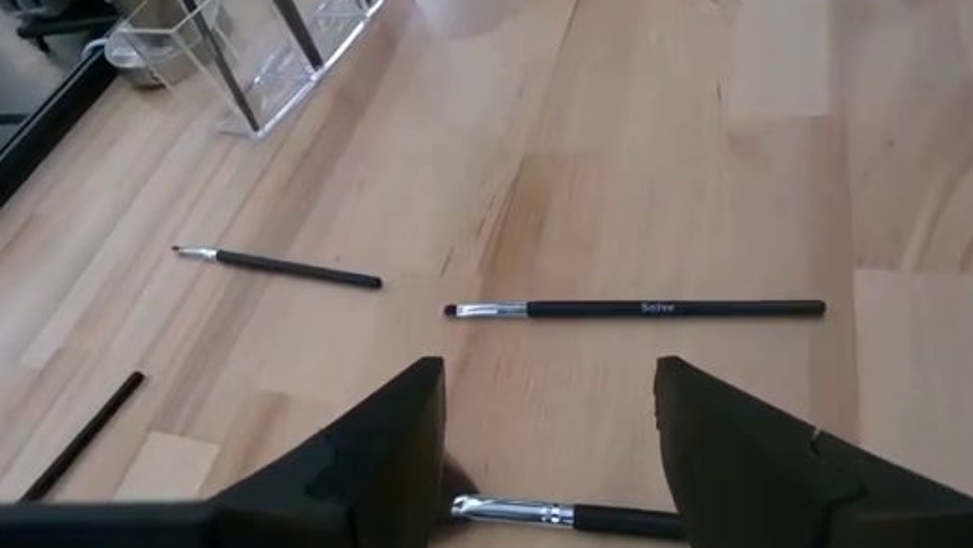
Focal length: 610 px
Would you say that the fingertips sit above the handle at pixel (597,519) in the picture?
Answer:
yes
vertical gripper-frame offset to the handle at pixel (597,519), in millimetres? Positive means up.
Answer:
-79
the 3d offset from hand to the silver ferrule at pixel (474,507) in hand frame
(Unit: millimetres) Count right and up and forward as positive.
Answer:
-18, -85, +69
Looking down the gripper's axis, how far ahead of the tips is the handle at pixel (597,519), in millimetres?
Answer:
57
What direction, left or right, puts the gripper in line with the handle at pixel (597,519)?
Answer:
right
